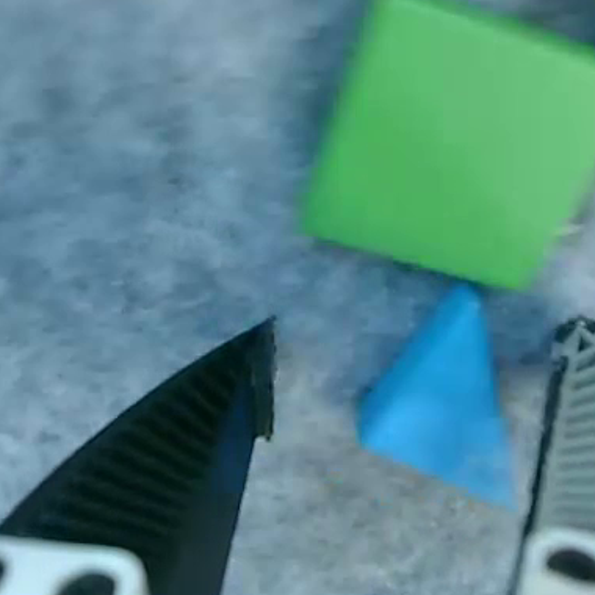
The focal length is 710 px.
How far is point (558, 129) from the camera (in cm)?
9.1
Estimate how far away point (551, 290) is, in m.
0.12
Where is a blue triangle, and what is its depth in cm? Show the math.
Location: (442, 404)
Edge pixels: (359, 417), (498, 393)
Apparent span = √((498 − 359)² + (417 − 393)²) = 141 px
Real span ≈ 2.4 cm
Depth = focal length × real span / apparent span = 710 × 2.4 / 141 = 12.1 cm
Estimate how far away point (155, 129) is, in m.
0.10
